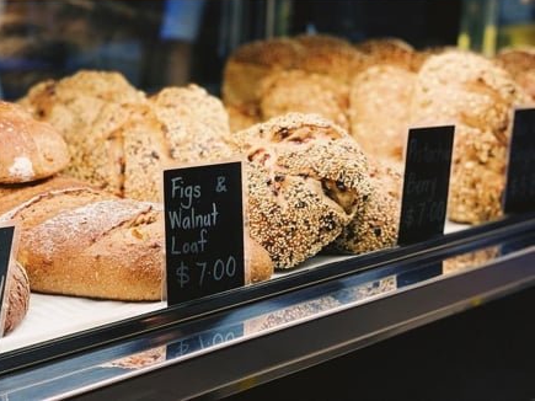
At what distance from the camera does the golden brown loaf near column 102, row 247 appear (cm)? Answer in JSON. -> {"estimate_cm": 132.2}
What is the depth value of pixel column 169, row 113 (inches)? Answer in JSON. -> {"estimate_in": 62.3}
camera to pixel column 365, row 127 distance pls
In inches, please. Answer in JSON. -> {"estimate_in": 71.0}
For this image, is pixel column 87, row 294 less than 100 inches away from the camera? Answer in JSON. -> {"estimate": true}
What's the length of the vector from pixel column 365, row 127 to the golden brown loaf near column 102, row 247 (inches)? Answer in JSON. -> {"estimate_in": 22.7}
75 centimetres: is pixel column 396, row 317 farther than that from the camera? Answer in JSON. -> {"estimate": true}
